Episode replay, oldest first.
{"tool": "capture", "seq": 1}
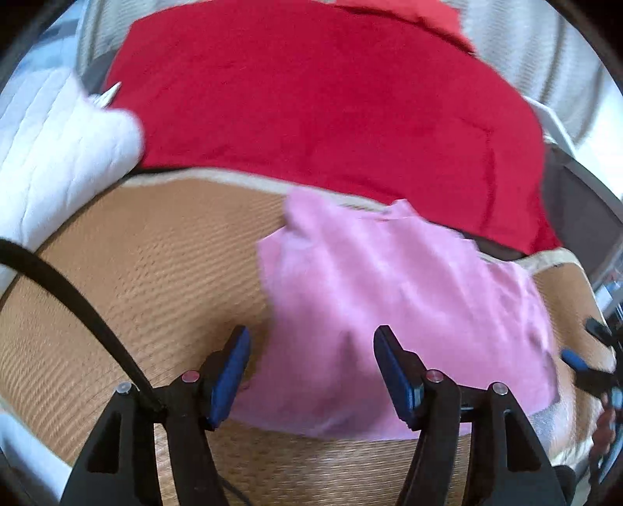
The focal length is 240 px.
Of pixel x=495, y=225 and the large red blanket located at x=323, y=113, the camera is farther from pixel x=495, y=225.
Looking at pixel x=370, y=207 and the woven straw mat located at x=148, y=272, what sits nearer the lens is the woven straw mat located at x=148, y=272.
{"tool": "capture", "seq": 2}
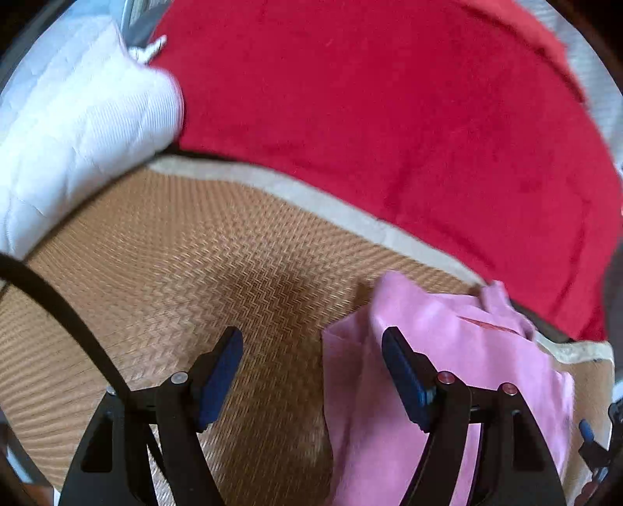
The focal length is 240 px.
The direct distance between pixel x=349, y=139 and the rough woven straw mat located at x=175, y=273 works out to 10 inches.
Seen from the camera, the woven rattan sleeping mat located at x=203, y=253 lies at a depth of 8 inches.
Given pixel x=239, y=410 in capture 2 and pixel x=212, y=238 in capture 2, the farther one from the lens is pixel x=212, y=238 in capture 2.
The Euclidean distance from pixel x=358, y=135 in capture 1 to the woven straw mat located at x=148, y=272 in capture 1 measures 15 inches.
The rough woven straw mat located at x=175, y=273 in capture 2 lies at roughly 7 inches from the camera.
